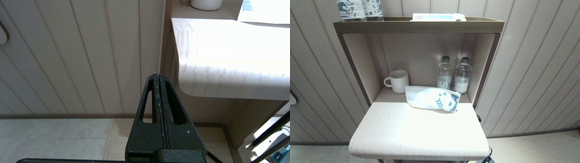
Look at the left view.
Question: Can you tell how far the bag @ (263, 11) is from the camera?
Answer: ~0.357 m

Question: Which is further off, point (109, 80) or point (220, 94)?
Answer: point (109, 80)

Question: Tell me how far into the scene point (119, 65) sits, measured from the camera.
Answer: ~0.760 m

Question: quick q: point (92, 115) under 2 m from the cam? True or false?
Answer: true

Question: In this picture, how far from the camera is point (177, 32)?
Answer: ~0.333 m

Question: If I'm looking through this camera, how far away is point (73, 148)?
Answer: ~0.908 m

